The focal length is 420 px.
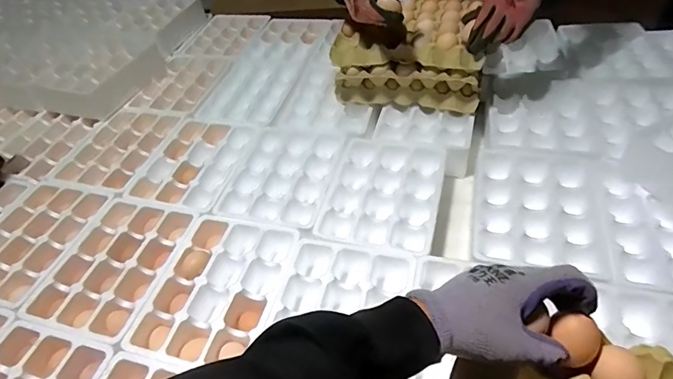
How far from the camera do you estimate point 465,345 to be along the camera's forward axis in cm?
30.7

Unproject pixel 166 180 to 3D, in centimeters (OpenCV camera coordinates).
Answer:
(-32.9, -1.7, 81.9)

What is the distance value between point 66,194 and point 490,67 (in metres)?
0.95

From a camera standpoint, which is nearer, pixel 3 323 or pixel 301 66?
pixel 3 323

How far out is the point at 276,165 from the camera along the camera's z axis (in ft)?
2.66

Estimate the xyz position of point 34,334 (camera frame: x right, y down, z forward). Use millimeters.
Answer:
(-440, 212, 616)

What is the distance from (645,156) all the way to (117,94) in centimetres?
111.0

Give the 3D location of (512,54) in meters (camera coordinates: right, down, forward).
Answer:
(0.417, -0.319, 1.001)

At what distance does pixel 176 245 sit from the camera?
2.292 ft

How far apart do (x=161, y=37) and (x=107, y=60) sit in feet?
0.49

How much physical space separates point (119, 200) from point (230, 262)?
29.0cm

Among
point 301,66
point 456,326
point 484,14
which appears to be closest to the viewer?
point 456,326

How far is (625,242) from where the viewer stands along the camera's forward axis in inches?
24.79

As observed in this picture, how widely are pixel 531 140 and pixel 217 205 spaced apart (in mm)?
601

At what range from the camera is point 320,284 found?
0.62 metres

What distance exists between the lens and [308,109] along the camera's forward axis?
3.103ft

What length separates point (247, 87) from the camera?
1.04 m

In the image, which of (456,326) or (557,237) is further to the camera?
(557,237)

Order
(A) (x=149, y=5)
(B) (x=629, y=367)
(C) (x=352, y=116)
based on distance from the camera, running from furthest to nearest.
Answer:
1. (A) (x=149, y=5)
2. (C) (x=352, y=116)
3. (B) (x=629, y=367)

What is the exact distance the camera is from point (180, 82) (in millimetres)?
1069

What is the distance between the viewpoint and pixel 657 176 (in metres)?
0.67

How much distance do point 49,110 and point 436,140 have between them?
37.18 inches
